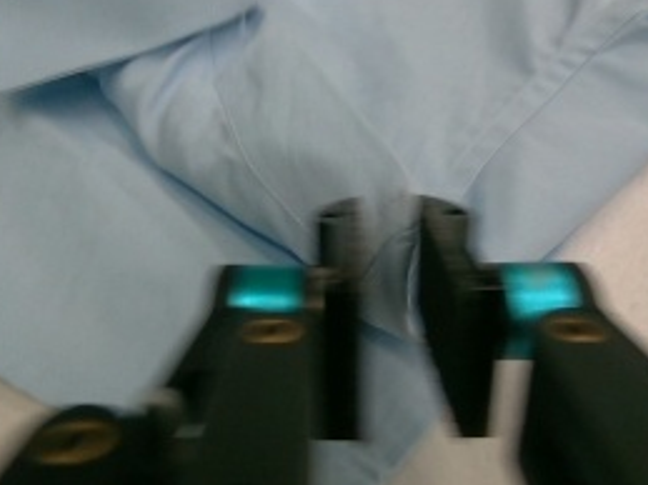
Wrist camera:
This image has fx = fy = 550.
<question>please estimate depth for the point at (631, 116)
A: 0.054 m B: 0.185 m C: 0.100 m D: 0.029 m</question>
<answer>B</answer>
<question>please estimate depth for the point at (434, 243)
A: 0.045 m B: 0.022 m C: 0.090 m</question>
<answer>C</answer>
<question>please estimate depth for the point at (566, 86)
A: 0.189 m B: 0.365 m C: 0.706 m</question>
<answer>A</answer>
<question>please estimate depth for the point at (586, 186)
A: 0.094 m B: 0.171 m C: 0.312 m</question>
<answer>B</answer>
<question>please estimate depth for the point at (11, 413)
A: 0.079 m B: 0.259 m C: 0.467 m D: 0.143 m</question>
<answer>D</answer>
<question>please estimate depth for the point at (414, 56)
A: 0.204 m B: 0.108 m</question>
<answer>A</answer>
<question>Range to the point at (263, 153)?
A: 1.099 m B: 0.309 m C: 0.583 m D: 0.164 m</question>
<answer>D</answer>
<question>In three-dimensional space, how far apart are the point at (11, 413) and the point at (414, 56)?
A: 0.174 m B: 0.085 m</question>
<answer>A</answer>
